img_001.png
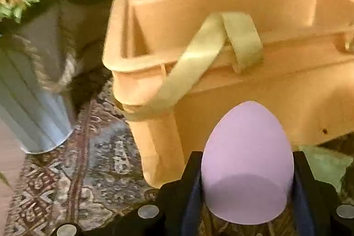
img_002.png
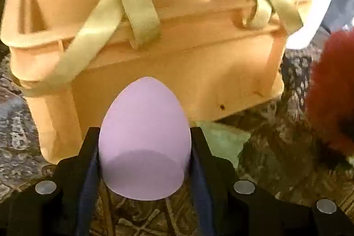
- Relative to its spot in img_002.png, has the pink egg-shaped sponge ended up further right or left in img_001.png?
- right
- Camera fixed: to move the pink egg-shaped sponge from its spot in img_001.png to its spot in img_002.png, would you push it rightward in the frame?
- no
